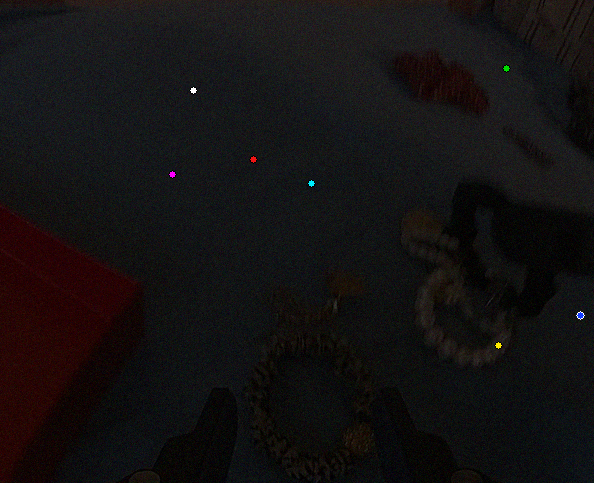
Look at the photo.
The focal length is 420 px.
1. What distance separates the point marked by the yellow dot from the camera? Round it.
20 cm.
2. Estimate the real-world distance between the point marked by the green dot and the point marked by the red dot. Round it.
48 cm.
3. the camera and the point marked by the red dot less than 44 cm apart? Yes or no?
Yes.
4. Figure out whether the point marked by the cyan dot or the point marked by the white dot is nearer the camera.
The point marked by the cyan dot.
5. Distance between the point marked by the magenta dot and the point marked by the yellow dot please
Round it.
20 cm.
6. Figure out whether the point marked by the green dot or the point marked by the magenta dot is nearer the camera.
The point marked by the magenta dot.
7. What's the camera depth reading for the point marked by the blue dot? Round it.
24 cm.
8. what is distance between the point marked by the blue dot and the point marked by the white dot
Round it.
32 cm.
